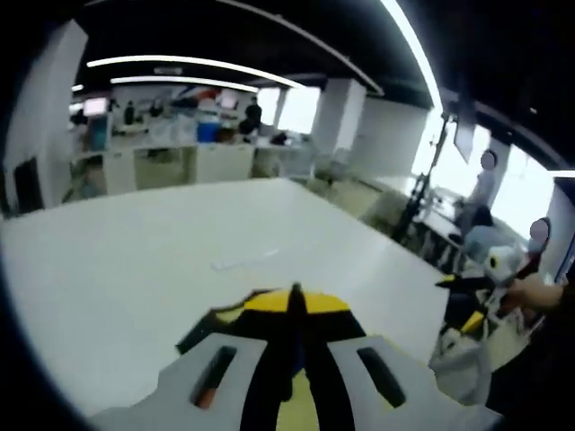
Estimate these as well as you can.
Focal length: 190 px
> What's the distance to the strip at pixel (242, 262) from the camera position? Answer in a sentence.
From where the picture was taken, the strip at pixel (242, 262) is about 52 cm away.
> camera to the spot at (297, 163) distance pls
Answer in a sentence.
By my estimate, the spot at (297, 163) is 270 cm from the camera.
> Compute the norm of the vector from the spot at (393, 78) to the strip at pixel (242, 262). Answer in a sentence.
Going straight from the spot at (393, 78) to the strip at pixel (242, 262) covers 459 cm.
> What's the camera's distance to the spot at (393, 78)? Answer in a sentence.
The spot at (393, 78) has a depth from the camera of 305 cm.
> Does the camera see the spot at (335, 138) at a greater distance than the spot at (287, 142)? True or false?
true
